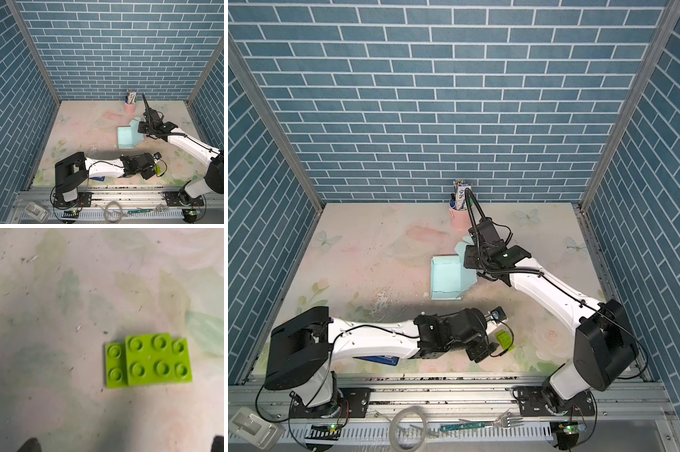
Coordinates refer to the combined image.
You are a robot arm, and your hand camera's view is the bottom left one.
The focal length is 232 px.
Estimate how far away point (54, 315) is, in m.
0.203
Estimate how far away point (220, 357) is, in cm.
18.7
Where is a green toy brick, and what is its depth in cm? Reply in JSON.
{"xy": [148, 365], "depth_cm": 15.8}
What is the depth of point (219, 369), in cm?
18.5
